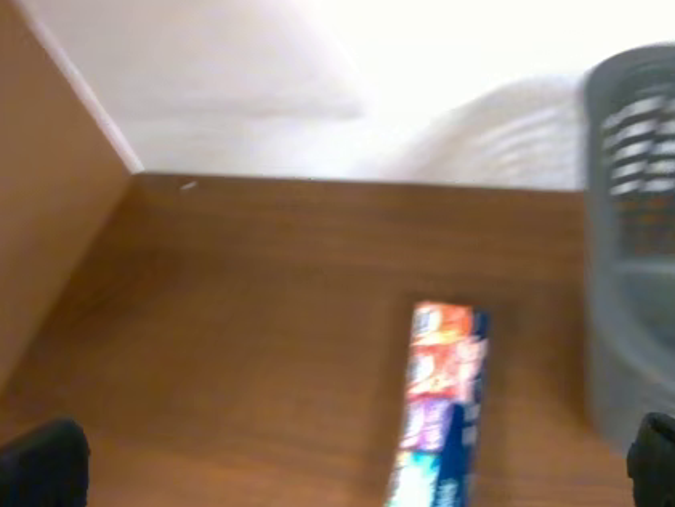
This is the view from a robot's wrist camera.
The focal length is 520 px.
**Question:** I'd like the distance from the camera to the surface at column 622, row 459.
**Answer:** 47.5 centimetres

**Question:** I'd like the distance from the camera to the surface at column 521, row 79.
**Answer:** 57.3 centimetres

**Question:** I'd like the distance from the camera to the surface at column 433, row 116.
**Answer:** 65.0 centimetres

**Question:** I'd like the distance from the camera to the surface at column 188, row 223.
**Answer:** 80.4 centimetres

